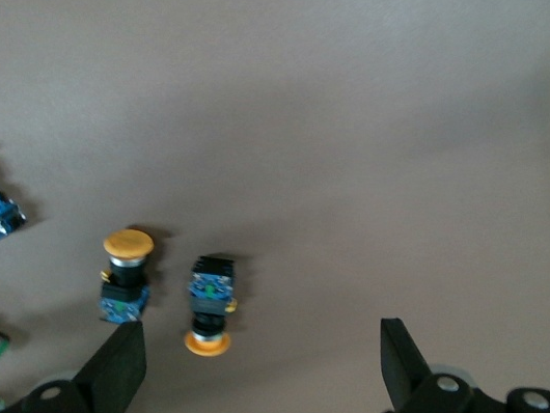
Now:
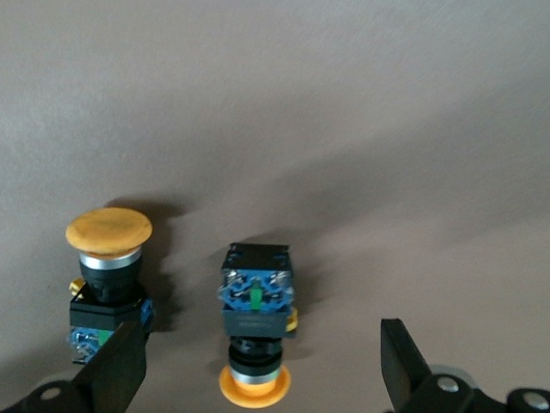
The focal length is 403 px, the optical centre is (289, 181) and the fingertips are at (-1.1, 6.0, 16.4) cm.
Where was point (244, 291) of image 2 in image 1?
[203, 286]
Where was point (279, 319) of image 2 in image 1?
[223, 304]
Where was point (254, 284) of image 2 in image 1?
[209, 283]
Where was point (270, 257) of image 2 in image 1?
[220, 267]
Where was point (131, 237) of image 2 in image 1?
[141, 249]
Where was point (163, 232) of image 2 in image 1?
[159, 247]
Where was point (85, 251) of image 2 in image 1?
[114, 255]
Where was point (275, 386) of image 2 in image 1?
[220, 343]
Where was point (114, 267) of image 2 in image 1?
[129, 266]
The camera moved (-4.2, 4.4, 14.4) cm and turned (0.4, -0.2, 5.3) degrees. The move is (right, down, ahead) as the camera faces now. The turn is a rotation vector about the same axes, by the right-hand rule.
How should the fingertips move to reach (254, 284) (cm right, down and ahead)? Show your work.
Match in image 1: (209, 283)
Lens distortion: small
With the camera's turn undone = (209, 283) rotated by (-0.4, 0.2, -5.3) degrees = (220, 293)
Disparity in x = 220 − 254 = -34 px
Pixels from centre = 220 − 289 = -69 px
Depth = (focal length × move right − pixels from centre × move ahead) ÷ disparity = (403 × (-4.2) − (-69) × 14.4) ÷ (-34) = (-1692.6 − (-993.6)) ÷ (-34) = -699 ÷ (-34) = 20.6 cm
Right of the camera = (x − centre x) × depth ÷ focal length = (254 − 289) × 20.6 ÷ 403 = -1.8 cm
Down from the camera = (y − centre y) × depth ÷ focal length = (284 − 181) × 20.6 ÷ 403 = 5.3 cm
From the fingertips = (right, down, depth) − fingertips = (-1.8, 5.3, 20.6) − (-1.1, 6.0, 16.4) = (-0.7, -0.7, 4.2) cm
Between the fingers? no
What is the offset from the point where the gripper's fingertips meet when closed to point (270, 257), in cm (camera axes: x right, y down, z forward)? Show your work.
Match in image 1: (220, 267)
Lens distortion: small
With the camera's turn undone = (220, 267) rotated by (-0.4, 0.2, -5.3) degrees = (230, 276)
Disparity in x = 230 − 270 = -40 px
Pixels from centre = 230 − 289 = -59 px
Depth = (focal length × move right − pixels from centre × move ahead) ÷ disparity = (403 × (-4.2) − (-59) × 14.4) ÷ (-40) = (-1692.6 − (-849.6)) ÷ (-40) = -843 ÷ (-40) = 21.1 cm
Right of the camera = (x − centre x) × depth ÷ focal length = (270 − 289) × 21.1 ÷ 403 = -1.0 cm
Down from the camera = (y − centre y) × depth ÷ focal length = (257 − 181) × 21.1 ÷ 403 = 4.0 cm
From the fingertips = (right, down, depth) − fingertips = (-1.0, 4.0, 21.1) − (-1.1, 6.0, 16.4) = (0.1, -2.0, 4.7) cm
Between the fingers? no
